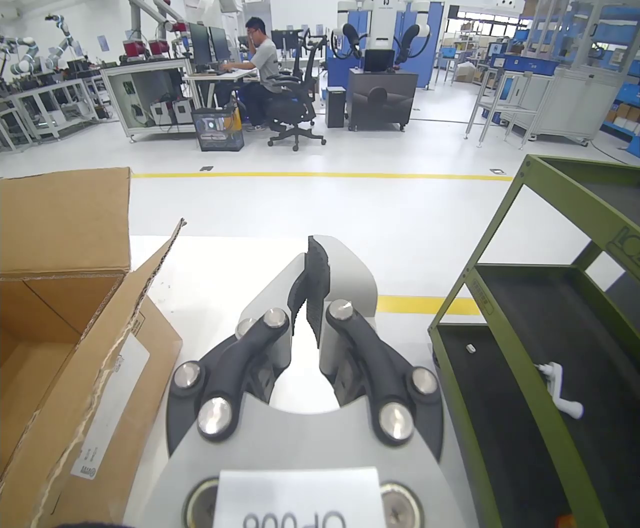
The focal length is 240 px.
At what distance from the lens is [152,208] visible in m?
1.859

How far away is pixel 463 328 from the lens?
879mm

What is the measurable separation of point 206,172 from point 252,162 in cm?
45.7

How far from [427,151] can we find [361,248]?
6.092ft

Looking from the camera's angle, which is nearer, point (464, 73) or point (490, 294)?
point (490, 294)

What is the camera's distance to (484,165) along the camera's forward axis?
227.4cm

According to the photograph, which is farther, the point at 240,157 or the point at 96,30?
the point at 96,30

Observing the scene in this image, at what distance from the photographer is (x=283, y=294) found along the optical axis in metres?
0.104

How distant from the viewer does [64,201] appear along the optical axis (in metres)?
0.268

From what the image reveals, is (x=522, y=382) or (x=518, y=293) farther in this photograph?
(x=518, y=293)

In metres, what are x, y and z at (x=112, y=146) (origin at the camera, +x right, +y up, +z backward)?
(-2.496, 1.417, -2.973)

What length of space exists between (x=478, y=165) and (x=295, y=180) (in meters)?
1.829

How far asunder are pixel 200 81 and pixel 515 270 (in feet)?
10.819

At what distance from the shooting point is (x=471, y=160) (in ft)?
7.716

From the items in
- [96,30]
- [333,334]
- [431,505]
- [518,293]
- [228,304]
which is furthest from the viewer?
[96,30]

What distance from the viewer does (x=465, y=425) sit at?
0.649 metres

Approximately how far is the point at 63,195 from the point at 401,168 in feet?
7.960

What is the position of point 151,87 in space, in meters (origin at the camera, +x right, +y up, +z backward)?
(-1.974, 2.152, -2.917)

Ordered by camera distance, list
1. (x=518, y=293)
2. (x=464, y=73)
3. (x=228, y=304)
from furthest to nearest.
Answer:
(x=464, y=73)
(x=518, y=293)
(x=228, y=304)

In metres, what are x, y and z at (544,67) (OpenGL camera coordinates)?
(2.539, 2.015, -2.200)

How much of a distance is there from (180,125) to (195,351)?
3464 millimetres

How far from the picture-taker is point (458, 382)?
2.427 ft

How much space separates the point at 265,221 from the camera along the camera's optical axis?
1685 millimetres
